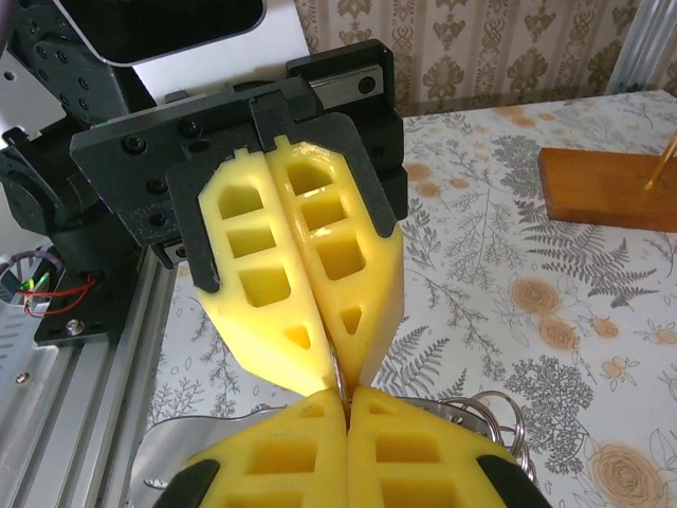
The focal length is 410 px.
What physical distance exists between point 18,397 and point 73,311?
0.076 meters

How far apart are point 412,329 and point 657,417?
17.5 cm

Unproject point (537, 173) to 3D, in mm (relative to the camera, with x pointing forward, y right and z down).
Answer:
(491, 235, -96)

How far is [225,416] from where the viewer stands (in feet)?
0.965

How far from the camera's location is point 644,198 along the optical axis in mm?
420

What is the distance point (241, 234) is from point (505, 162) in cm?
48.2

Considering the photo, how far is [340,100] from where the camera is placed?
141mm

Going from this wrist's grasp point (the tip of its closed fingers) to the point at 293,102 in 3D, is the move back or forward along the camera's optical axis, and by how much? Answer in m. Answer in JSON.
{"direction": "forward", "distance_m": 0.024}

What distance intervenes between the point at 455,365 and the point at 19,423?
0.324 meters

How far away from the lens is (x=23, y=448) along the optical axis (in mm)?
284

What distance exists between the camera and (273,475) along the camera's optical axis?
0.195 ft

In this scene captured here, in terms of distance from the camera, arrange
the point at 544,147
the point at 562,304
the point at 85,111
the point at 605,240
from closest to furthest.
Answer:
the point at 85,111 < the point at 562,304 < the point at 605,240 < the point at 544,147

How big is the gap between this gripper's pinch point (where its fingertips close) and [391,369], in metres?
0.230

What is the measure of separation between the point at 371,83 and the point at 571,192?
374 mm

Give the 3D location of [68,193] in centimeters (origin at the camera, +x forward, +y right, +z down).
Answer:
(31.4, -21.0, -4.6)

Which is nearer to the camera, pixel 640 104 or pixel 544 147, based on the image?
pixel 544 147

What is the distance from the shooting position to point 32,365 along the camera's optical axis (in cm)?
33.2

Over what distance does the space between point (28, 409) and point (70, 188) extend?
16.8cm

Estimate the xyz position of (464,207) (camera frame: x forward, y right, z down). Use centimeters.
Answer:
(45.2, 13.5, -5.0)

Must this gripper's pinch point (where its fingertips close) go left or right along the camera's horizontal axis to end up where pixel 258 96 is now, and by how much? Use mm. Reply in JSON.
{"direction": "left", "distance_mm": 25}

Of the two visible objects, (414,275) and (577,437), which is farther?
(414,275)

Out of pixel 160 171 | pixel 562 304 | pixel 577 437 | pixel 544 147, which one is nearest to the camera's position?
pixel 160 171

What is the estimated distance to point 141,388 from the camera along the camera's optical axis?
1.038ft

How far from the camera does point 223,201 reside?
106mm

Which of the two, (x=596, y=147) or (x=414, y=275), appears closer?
(x=414, y=275)

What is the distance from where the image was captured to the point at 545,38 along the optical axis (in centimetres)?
64.3

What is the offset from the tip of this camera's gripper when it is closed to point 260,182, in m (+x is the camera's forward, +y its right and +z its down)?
(0.013, -0.022, -0.054)
